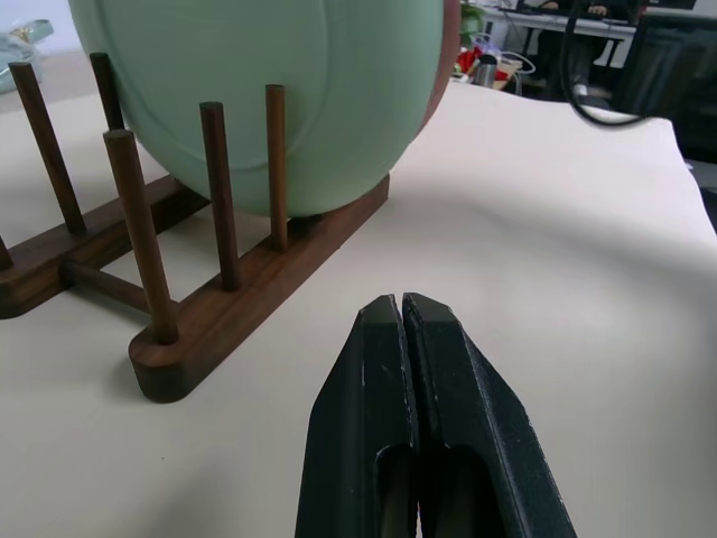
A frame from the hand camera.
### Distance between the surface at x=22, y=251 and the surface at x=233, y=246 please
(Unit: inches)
4.3

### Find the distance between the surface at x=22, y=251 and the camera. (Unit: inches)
8.1

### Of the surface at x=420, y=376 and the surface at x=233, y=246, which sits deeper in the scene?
surface at x=233, y=246

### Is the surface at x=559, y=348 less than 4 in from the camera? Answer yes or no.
No.

